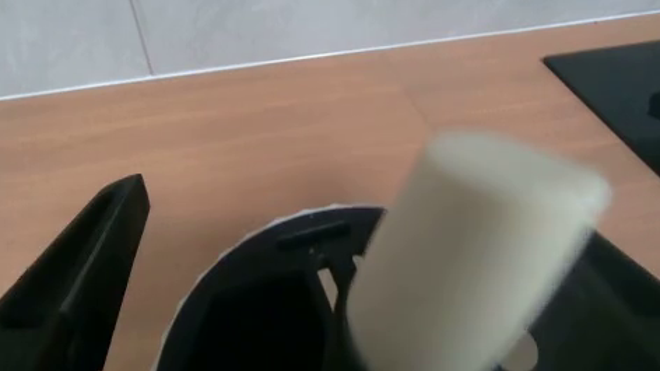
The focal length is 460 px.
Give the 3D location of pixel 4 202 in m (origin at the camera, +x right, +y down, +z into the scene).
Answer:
(-0.319, 0.016, 0.409)

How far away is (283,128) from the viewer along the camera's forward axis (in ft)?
1.71

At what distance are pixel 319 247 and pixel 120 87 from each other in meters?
0.48

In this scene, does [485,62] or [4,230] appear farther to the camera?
[485,62]

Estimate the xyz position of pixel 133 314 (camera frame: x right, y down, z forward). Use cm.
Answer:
(-15.8, 10.3, 34.4)

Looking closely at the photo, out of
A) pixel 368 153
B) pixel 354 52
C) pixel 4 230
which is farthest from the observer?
pixel 354 52

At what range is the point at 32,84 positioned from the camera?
1.761 ft

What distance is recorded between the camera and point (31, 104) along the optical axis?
51.6 cm

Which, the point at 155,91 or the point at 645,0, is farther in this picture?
the point at 645,0

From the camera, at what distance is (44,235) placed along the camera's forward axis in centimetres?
38.7

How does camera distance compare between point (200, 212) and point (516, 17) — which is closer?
point (200, 212)

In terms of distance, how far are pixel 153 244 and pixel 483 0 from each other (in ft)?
1.86

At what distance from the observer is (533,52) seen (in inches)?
27.04

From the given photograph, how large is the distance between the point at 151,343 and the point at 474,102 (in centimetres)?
46.8

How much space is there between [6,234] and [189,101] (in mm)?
250

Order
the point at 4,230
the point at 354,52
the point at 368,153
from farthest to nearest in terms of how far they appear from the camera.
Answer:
the point at 354,52, the point at 368,153, the point at 4,230

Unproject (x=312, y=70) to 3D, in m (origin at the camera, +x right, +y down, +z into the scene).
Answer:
(-0.024, -0.152, 0.607)

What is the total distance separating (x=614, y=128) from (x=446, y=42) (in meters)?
0.26

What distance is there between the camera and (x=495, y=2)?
68.5 centimetres

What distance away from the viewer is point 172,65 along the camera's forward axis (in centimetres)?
58.6

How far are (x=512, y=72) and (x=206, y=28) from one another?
415mm

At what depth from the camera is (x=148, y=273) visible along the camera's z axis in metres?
0.37

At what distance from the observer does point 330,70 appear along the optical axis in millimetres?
610
